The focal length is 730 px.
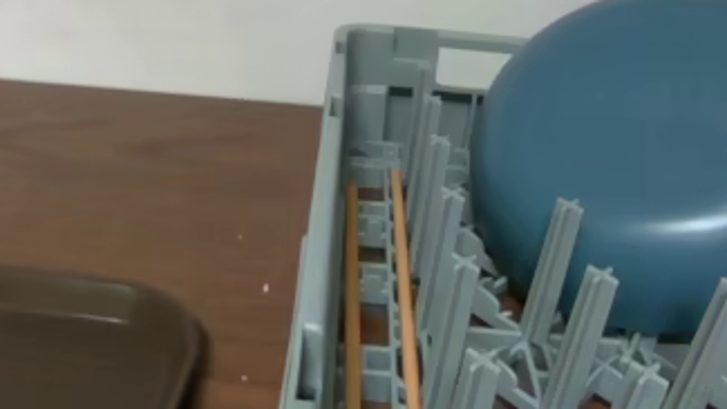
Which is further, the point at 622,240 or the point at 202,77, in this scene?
the point at 202,77

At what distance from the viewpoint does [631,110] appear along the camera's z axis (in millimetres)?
355

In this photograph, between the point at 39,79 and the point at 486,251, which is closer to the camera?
the point at 486,251

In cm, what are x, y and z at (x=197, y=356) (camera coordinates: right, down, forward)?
(-7.9, 7.2, 34.3)

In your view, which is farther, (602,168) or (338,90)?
(338,90)

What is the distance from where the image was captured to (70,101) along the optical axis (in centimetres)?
58.0

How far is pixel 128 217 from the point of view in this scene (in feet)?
1.455

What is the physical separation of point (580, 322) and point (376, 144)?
0.864ft

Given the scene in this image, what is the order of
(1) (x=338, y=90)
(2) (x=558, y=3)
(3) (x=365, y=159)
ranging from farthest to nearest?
(2) (x=558, y=3) → (3) (x=365, y=159) → (1) (x=338, y=90)

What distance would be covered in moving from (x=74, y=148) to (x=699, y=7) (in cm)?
40.7

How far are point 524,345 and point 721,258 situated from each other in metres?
0.096

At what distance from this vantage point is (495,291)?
0.392 meters

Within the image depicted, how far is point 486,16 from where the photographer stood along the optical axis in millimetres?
579

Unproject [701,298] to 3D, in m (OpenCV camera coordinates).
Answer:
(0.152, 0.042, 0.328)

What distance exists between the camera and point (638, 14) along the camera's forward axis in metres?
0.381

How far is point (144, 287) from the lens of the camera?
0.368 meters

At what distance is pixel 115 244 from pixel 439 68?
245 mm

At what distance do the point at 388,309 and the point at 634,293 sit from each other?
117mm

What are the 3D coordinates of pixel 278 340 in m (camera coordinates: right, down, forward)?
(-0.043, 0.068, 0.363)

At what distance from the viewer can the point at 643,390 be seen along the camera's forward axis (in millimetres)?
228

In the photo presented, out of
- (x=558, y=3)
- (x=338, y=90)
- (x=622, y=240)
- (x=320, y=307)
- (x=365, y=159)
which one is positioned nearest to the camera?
(x=320, y=307)

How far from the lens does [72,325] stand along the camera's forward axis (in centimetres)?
35.3

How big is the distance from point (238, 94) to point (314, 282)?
0.401 m
